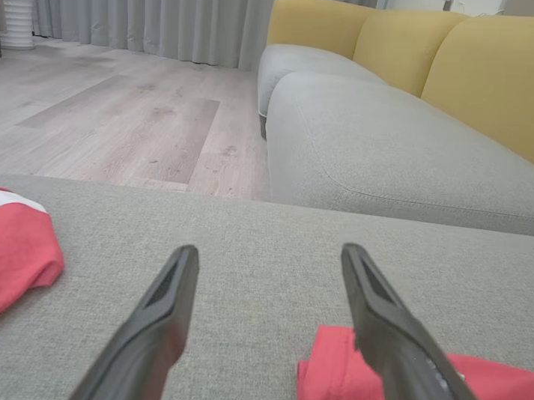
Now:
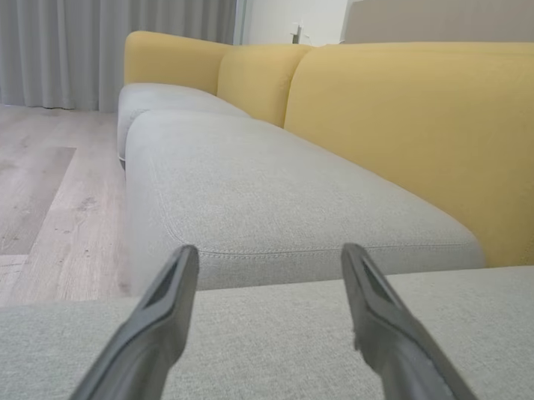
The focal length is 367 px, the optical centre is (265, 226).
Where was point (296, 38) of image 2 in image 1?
[448, 5]
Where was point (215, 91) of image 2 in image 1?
[352, 55]
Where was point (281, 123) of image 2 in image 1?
[418, 93]
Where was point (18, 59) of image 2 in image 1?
[176, 16]
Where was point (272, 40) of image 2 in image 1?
[421, 5]
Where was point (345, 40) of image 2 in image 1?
[504, 10]
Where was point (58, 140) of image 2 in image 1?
[205, 92]
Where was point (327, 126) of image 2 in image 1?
[469, 101]
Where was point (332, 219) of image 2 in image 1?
[466, 183]
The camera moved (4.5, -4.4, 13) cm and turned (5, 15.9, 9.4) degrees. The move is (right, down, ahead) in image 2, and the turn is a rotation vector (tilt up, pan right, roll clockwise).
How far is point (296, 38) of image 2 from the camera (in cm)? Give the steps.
Same point in image 1: (448, 5)
Lens distortion: too large to triangulate
Estimated depth ≈ 212.6 cm
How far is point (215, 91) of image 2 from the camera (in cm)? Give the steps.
Same point in image 1: (352, 55)
Lens distortion: small
Without the rotation = (352, 55) rotated by (-5, -15.9, -9.4) degrees = (223, 92)
Disparity in x = 223 - 215 = 8 px, too small to triangulate
Estimated depth ≈ 254.7 cm
